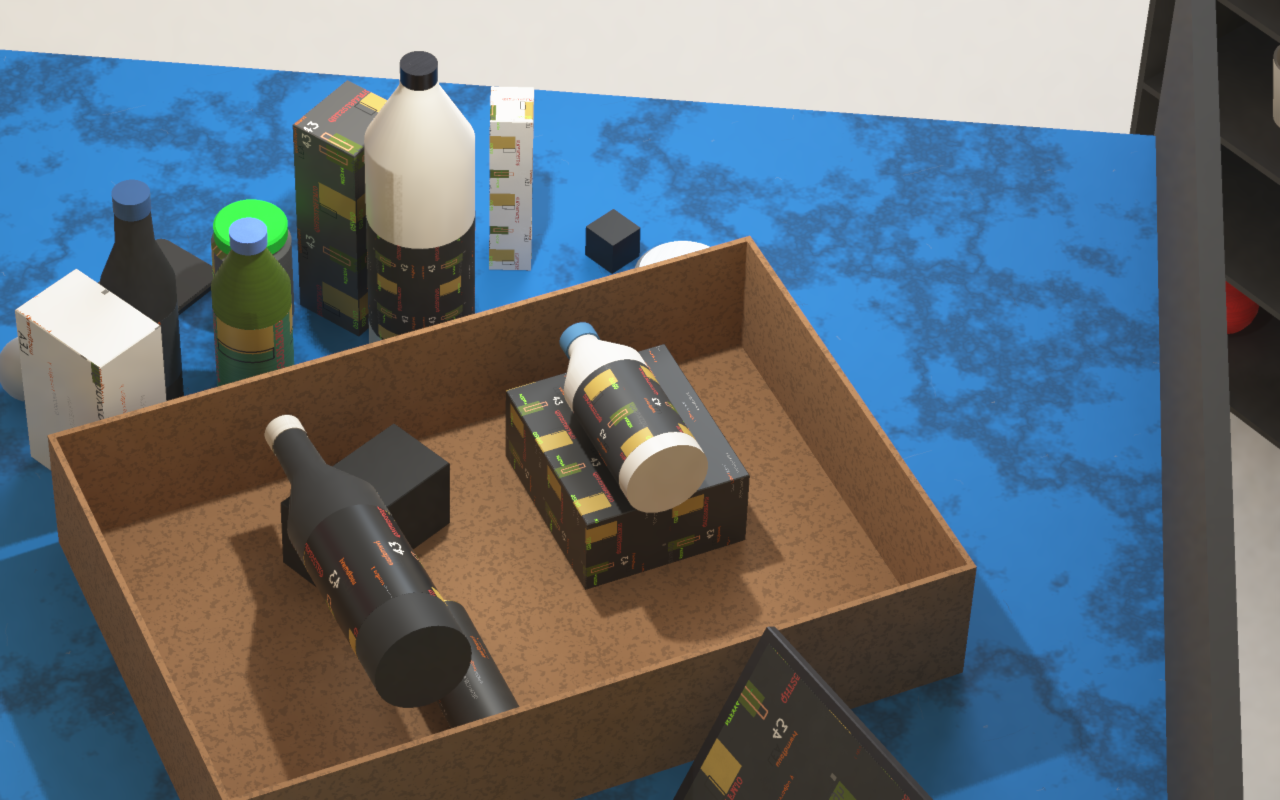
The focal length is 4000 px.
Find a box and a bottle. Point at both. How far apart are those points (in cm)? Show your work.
Box: pixel (84, 359), depth ≈ 308.3 cm
Bottle: pixel (369, 576), depth ≈ 293.9 cm
Gap across the image ≈ 28.0 cm
Depth gap = 308.3 - 293.9 = 14.4 cm
Distance = √(gap across the image² + depth gap²) = √(28.0² + 14.4²) = 31.5 cm
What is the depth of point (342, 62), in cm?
489.7
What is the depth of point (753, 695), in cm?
289.6
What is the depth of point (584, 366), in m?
3.124
